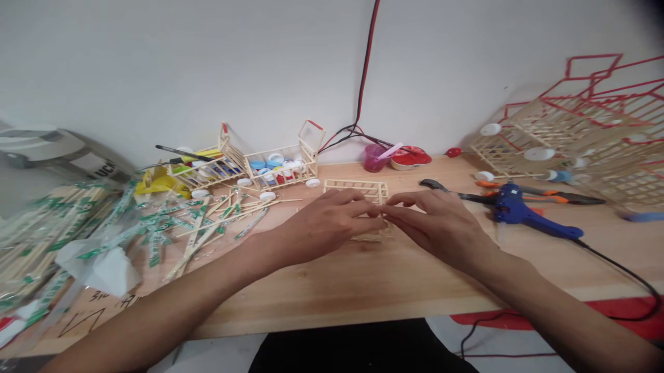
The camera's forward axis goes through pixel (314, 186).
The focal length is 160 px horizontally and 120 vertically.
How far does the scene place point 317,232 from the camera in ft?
0.53

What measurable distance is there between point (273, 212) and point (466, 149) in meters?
0.52

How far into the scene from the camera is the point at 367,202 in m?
0.19

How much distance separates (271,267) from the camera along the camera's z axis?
16.4 centimetres

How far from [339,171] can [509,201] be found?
1.065ft

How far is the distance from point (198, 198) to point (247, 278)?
292 millimetres

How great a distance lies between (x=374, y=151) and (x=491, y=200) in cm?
26.5

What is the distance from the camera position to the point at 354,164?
0.43 metres

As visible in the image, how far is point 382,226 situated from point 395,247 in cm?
11.1

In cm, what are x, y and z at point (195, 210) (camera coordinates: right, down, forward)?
(-24.4, 6.5, 33.7)

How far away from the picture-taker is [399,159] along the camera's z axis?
1.397ft

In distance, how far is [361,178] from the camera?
16.02 inches

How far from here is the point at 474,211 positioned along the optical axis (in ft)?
1.05

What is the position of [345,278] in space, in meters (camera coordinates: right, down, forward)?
(0.045, 0.180, 0.243)

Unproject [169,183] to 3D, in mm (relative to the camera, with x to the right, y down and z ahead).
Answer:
(-312, -9, 351)

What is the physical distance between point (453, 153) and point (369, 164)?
0.775 ft

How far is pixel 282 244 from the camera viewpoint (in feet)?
0.54

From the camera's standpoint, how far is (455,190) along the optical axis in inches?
14.35
